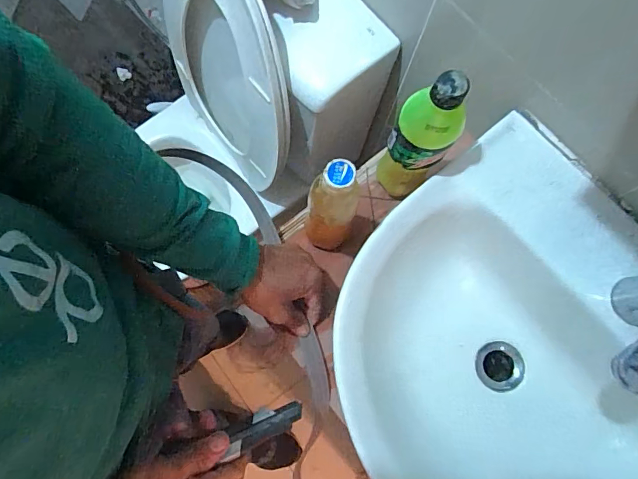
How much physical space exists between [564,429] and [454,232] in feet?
0.878

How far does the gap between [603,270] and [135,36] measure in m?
1.181

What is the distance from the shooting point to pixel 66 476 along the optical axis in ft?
0.909

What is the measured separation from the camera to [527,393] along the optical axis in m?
0.563

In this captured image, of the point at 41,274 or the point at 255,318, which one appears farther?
the point at 255,318

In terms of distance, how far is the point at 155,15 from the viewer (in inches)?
55.41

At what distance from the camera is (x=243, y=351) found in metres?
1.208

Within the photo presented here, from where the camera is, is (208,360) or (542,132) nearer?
(542,132)

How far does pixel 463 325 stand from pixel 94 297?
456 millimetres

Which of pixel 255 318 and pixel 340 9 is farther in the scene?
pixel 255 318

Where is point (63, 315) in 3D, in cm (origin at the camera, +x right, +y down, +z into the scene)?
(-17.1, 5.1, 26.6)

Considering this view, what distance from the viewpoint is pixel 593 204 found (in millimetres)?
484

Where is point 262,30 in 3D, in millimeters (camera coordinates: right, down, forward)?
(-74, -271, 540)

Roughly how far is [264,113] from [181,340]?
23.20 inches

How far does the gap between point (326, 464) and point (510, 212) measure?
96.3 cm

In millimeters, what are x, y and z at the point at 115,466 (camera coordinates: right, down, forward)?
(-171, 190, 338)

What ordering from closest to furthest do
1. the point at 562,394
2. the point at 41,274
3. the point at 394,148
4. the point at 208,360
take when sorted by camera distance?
the point at 41,274 < the point at 394,148 < the point at 562,394 < the point at 208,360

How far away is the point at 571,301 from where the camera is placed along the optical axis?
567mm

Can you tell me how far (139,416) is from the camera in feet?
1.230

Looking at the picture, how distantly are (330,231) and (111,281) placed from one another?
29.5 centimetres

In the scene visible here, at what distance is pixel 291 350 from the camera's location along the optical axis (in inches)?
47.99

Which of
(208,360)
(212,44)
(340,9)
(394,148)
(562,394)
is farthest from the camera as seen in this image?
(208,360)

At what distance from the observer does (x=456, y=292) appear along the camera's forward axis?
1.902 feet
